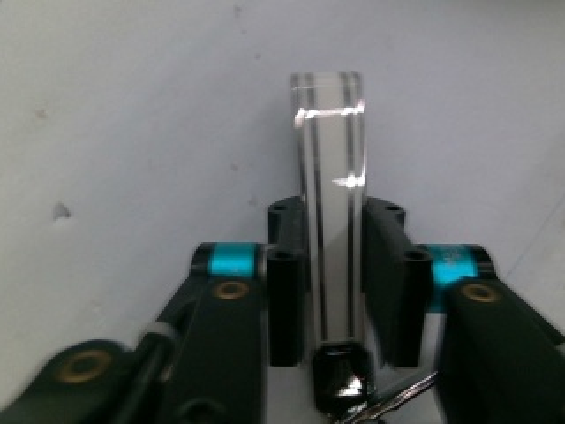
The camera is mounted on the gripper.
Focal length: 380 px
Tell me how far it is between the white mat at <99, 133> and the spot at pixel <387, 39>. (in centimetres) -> The distance of the white mat at <99, 133> from the spot at pixel <387, 39> is about 9.4 centimetres.
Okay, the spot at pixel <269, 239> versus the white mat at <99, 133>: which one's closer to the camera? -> Comparing how far the spot at pixel <269, 239> and the white mat at <99, 133> are from the camera, the nearer is the spot at pixel <269, 239>.
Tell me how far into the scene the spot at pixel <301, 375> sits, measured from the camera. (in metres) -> Looking through the camera, the spot at pixel <301, 375> is about 0.093 metres away.
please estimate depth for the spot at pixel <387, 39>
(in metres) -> The spot at pixel <387, 39> is at a depth of 0.118 metres.
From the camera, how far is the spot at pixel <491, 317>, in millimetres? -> The spot at pixel <491, 317> is at a depth of 63 millimetres.
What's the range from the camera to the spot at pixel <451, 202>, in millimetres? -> The depth of the spot at pixel <451, 202> is 110 millimetres.
